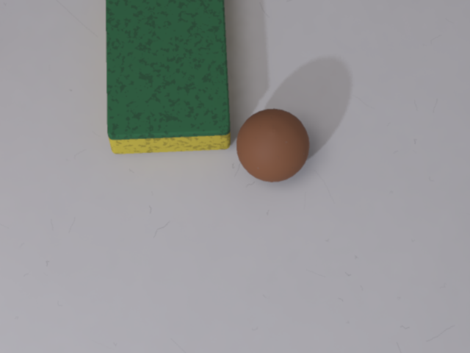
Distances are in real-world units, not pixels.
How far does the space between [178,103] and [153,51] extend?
0.03 metres

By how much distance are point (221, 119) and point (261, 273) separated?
8.6 centimetres

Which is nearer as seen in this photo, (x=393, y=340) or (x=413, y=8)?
(x=393, y=340)

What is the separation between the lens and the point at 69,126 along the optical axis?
727 mm

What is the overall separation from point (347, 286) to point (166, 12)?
182 mm

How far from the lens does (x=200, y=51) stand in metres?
0.71

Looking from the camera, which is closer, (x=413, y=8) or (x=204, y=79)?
(x=204, y=79)

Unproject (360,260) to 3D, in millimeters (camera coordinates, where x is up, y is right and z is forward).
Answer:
(-45, 68, 699)

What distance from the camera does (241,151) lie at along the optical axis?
0.69 metres

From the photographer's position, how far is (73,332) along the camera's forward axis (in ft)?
2.25

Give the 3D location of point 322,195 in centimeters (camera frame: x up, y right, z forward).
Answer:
(-1.1, 4.8, 71.2)

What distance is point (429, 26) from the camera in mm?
749

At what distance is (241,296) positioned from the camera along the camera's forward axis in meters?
0.69

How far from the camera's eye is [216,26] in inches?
28.29

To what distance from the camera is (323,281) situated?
2.280 feet

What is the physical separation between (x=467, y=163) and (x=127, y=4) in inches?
8.24

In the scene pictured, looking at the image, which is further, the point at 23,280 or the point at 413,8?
the point at 413,8
